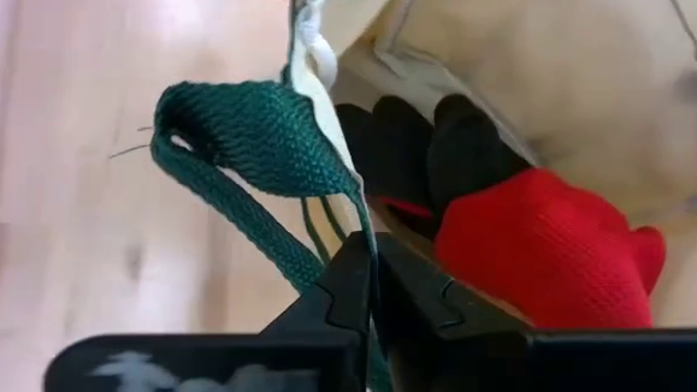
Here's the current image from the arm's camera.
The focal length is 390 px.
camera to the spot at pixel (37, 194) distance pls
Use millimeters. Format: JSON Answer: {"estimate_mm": 200}
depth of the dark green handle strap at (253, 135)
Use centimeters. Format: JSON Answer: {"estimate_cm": 10.2}
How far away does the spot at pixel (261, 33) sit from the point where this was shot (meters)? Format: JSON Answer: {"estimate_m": 0.239}
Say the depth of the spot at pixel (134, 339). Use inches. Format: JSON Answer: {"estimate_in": 1.4}
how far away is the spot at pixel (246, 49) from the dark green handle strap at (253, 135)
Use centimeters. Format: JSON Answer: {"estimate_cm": 15.7}
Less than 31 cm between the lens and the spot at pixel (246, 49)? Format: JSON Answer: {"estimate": true}
